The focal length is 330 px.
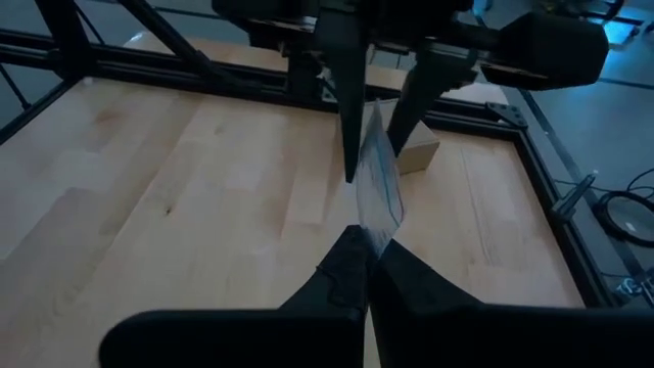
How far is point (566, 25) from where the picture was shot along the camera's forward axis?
147 mm

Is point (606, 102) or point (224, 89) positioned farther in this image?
point (606, 102)

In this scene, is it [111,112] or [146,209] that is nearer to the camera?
[146,209]

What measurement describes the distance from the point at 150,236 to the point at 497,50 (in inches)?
14.15

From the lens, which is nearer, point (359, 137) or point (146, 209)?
point (359, 137)

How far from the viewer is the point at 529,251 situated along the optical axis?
0.404 meters

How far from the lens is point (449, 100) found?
58.3 centimetres

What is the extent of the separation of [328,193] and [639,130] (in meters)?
2.626

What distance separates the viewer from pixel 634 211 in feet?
5.113

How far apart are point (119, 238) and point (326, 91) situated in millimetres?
353

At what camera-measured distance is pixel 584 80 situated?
151mm

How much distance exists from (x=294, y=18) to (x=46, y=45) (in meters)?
0.601

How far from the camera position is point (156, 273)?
12.96 inches

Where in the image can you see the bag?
(380, 189)

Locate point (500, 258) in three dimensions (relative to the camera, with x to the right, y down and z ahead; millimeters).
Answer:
(202, 86, 393)

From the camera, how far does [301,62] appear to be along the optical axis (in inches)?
19.75

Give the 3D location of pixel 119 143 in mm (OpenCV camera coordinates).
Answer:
(-286, -56, 443)

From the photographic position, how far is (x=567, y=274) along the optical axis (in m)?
0.388
